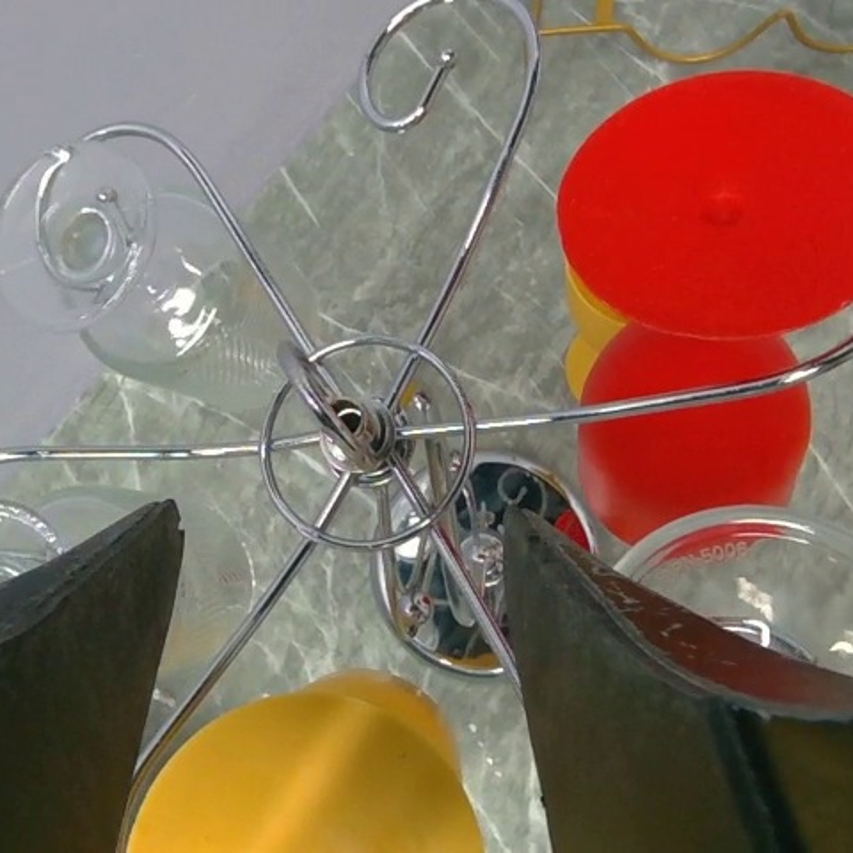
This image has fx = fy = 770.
Check the distance from my fingertips to the yellow cup @ <317, 773>. [centimeters] Tell me briefly.
It measures 5.7 centimeters.
